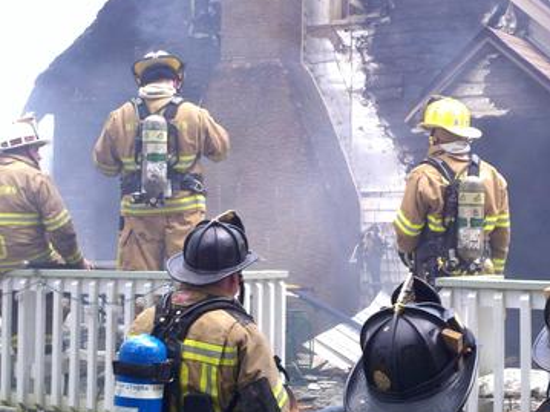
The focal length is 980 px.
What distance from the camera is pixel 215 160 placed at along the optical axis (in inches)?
274

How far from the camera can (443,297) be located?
16.9 ft

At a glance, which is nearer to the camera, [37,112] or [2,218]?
[2,218]

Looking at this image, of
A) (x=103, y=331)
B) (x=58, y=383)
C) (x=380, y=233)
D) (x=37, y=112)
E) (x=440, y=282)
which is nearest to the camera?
(x=440, y=282)

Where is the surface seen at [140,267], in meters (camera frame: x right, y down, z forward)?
(-0.92, 0.42, 6.77)

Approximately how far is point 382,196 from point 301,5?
9.54ft

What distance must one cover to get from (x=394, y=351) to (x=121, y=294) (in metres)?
3.99

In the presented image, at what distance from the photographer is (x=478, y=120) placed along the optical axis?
10.7 meters

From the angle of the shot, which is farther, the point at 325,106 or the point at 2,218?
the point at 325,106

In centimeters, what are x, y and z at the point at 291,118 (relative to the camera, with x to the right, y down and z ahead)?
(22, -111, 1241)

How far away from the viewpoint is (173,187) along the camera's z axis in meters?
6.72

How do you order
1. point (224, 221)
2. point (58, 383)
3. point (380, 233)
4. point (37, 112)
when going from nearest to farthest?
point (224, 221) < point (58, 383) < point (380, 233) < point (37, 112)

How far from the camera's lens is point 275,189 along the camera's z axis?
12423 mm

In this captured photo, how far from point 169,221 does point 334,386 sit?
178cm

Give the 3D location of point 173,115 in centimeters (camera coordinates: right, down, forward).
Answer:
(-68, -61, 668)

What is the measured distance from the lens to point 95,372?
619cm

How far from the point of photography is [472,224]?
19.2ft

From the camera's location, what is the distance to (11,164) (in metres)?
6.77

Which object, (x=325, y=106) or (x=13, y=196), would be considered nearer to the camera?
(x=13, y=196)

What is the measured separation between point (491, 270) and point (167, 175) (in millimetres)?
2256

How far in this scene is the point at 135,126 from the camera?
6.74 meters

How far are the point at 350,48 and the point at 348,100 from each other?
2.24 ft

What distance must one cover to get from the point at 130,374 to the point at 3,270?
316cm
